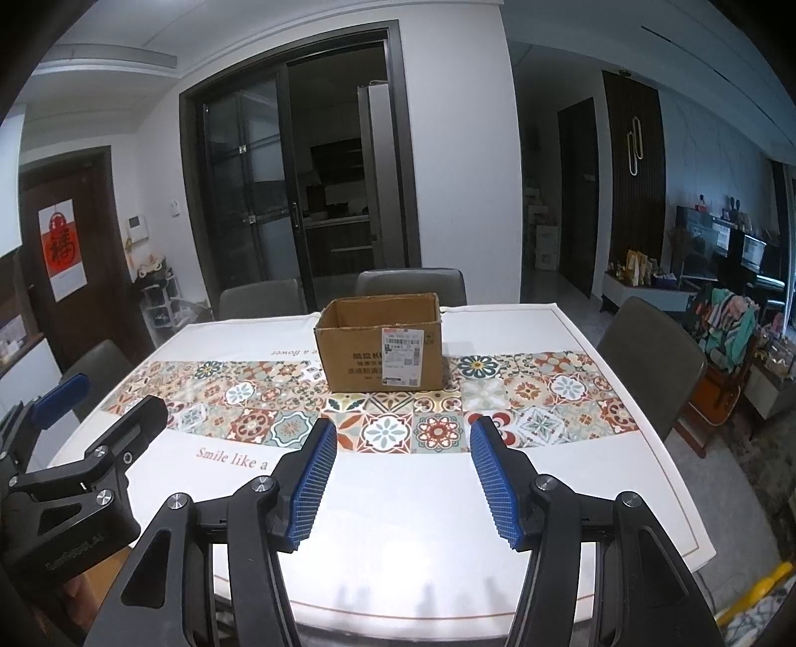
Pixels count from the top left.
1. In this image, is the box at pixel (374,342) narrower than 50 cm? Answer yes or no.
yes
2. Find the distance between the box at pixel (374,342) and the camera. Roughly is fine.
Close to 55 cm.
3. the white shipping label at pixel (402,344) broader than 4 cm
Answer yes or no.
yes
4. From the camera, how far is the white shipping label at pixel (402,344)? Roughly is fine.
I'd say 55 cm.
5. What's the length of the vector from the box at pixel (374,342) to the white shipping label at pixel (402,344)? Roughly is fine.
That's roughly 5 cm.
